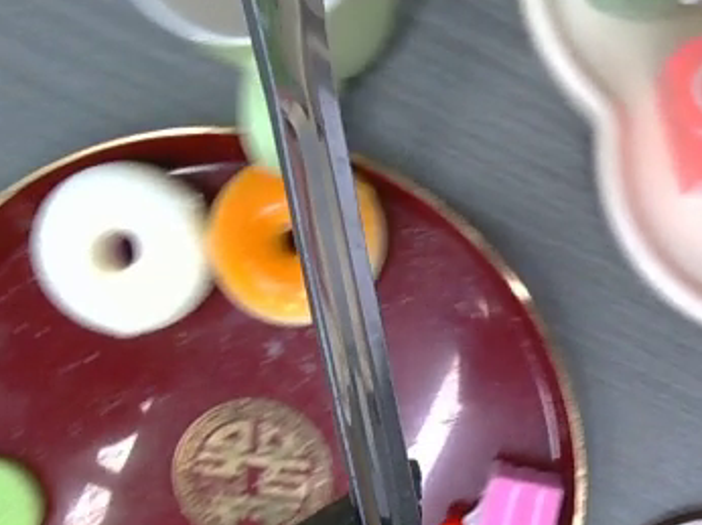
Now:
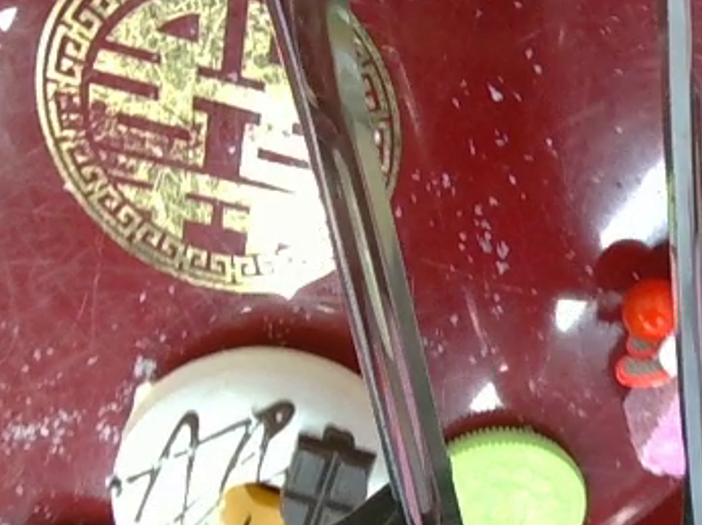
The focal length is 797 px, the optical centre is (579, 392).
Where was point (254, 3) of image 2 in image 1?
[263, 421]
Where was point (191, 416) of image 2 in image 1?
out of view
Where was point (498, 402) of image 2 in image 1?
out of view
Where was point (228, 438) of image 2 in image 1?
out of view
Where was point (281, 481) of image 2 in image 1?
out of view
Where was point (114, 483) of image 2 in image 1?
out of view
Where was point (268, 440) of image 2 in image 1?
out of view
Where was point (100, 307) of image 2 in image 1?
out of view
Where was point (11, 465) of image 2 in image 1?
out of view
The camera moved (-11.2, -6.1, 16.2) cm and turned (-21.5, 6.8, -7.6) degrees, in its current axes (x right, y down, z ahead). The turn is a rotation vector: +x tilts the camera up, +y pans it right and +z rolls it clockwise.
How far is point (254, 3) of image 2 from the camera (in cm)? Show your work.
In image 1: (263, 421)
Lens distortion: small
Corrected for the turn = (263, 421) rotated by (21.5, -6.8, 7.6) degrees = (139, 47)
Parallax in x = 139 - 254 = -115 px
Pixels from centre = 139 - 579 = -440 px
Depth = (focal length · move right - pixels from centre · move ahead) / parallax = (797 · (-11.2) - (-440) · 16.2) / (-115) = (-8926.4 - (-7128)) / (-115) = -1798.4 / (-115) = 15.6 cm
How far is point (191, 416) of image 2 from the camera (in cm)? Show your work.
In image 1: out of view, so can't triangulate
Depth by eye ≈ 16.1 cm
